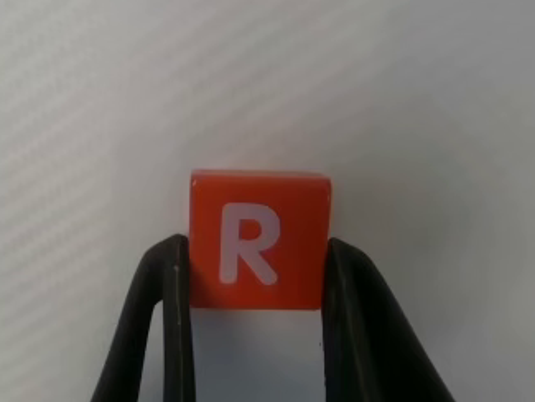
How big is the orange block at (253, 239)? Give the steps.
Actual size ≈ 2.9 cm
Edges: (189, 238), (326, 241)
Size in pixels = sqrt((326 - 189)^2 + (241 - 238)^2) = 137 px
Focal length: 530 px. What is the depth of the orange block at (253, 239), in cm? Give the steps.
Depth = focal length * actual size / size in pixels = 530 * 2.9 / 137 = 11.2 cm
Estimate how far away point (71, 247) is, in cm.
12.9
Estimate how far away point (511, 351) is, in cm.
13.9
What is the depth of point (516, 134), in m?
0.125
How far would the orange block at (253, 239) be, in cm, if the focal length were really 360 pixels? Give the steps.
Depth = focal length * actual size / size in pixels = 360 * 2.9 / 137 = 7.6 cm
